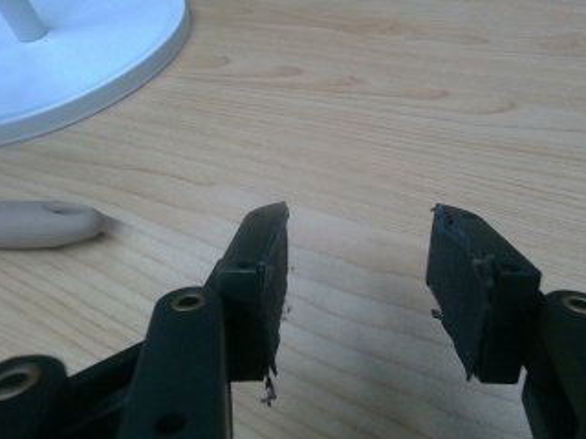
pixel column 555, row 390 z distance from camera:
6.3 cm
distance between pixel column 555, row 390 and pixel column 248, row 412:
8.7 cm
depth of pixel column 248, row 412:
12.1 cm
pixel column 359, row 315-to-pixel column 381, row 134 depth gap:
5.3 cm
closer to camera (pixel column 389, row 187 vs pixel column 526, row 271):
pixel column 526, row 271
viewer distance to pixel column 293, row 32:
26.0 cm
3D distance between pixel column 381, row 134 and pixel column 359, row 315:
9.3 cm
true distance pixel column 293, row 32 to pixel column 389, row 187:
14.8 cm
